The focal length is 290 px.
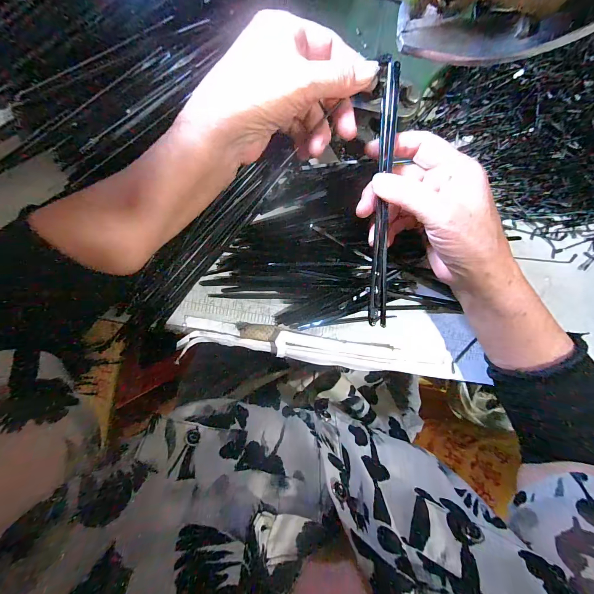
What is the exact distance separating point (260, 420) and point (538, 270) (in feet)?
0.99

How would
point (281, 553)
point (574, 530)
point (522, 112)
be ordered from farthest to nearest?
point (522, 112)
point (574, 530)
point (281, 553)

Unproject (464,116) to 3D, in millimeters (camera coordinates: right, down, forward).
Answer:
(151, -164, 265)

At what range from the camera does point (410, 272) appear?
10.65 inches

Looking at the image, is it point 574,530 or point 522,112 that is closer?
point 574,530

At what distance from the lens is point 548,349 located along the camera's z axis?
0.23 metres

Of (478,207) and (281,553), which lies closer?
(281,553)

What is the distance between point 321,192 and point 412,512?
25.3 centimetres

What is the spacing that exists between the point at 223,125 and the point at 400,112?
0.514ft

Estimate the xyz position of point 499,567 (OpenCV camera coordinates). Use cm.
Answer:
(12.5, 16.7, 18.1)

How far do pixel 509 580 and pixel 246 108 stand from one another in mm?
315

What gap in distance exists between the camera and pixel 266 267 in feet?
0.87

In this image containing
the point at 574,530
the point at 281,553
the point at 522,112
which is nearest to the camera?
the point at 281,553

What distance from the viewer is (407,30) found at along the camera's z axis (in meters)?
0.17

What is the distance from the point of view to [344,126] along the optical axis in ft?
0.65

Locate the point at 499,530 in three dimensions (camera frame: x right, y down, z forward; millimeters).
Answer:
(142, 163, 205)

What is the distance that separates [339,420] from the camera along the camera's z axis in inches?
10.70

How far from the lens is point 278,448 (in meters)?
0.22

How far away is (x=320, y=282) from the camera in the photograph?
0.27 meters

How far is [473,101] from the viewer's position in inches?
10.34

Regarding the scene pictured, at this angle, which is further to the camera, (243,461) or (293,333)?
(293,333)

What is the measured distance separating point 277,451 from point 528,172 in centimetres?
32.8

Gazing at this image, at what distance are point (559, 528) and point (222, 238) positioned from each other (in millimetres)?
327
